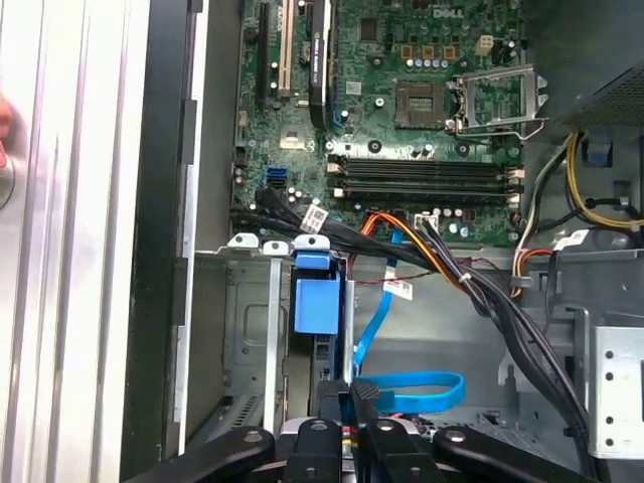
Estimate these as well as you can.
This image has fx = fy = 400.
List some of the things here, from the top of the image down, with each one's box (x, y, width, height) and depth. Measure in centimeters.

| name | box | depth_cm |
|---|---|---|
| green motherboard | [233, 0, 289, 246] | 34.2 |
| silver metal bracket | [446, 64, 102, 76] | 33.6 |
| yellow cable | [567, 133, 77, 96] | 30.3 |
| black cable bundle | [233, 189, 377, 293] | 22.9 |
| silver metal bracket | [227, 233, 33, 16] | 19.8 |
| silver metal bracket | [293, 234, 37, 18] | 19.5 |
| silver metal bracket | [263, 240, 28, 17] | 19.6 |
| blue plastic latch | [295, 252, 36, 19] | 19.2 |
| silver metal bracket | [263, 258, 20, 176] | 19.8 |
| blue plastic latch | [295, 274, 45, 61] | 19.5 |
| silver metal bracket | [589, 326, 55, 134] | 18.5 |
| blue plastic latch | [358, 371, 107, 43] | 16.2 |

